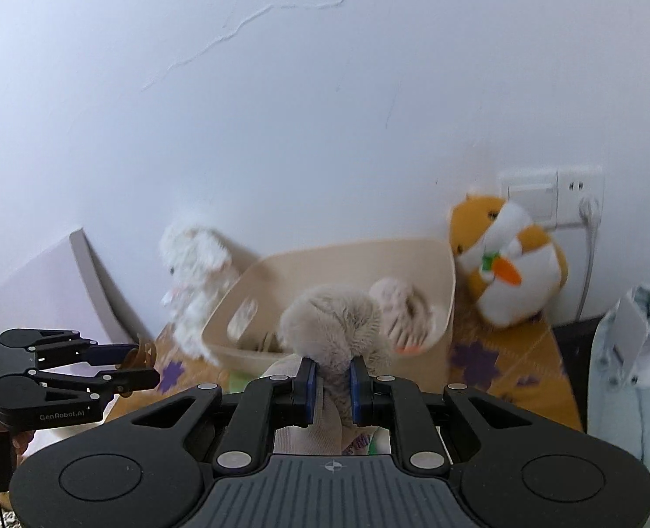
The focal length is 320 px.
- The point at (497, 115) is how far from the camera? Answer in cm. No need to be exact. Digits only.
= 34
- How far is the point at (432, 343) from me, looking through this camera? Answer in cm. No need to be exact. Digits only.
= 26
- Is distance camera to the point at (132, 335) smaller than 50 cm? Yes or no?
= no
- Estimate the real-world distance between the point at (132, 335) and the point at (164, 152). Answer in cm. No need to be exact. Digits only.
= 52
